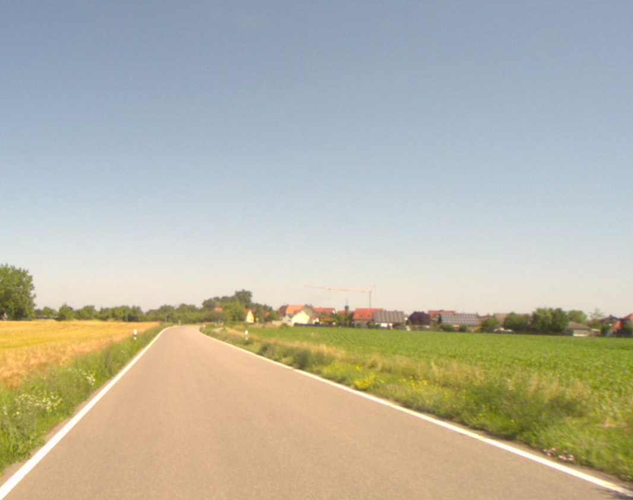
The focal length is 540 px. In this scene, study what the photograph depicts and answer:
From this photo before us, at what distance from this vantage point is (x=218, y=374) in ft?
52.4

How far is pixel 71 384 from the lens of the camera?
10258 millimetres

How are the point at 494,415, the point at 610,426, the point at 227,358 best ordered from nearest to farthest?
the point at 494,415 → the point at 610,426 → the point at 227,358

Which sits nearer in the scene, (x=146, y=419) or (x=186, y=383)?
(x=146, y=419)

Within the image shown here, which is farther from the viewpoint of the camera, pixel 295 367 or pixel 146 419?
pixel 295 367

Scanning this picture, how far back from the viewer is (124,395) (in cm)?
1135

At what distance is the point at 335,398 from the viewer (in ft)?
37.6

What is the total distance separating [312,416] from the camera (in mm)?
9357

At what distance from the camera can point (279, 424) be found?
336 inches

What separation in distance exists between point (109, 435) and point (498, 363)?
3072 centimetres

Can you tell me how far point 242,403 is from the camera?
1047 centimetres

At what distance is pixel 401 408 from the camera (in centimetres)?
1020

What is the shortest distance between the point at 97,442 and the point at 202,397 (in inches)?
179

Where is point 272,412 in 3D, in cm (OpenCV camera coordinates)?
(-83, 292, 962)

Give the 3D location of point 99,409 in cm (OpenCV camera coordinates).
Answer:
(-415, 301, 941)

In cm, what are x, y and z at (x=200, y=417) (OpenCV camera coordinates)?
(-203, 289, 894)

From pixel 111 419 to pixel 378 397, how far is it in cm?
551

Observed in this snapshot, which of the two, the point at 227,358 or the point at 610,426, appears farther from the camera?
the point at 227,358

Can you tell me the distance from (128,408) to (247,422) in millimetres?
2614

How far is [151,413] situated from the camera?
9109 mm

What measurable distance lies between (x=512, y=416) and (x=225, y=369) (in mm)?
11639

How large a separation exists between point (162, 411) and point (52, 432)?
2460 mm

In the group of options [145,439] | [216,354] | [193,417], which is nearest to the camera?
[145,439]
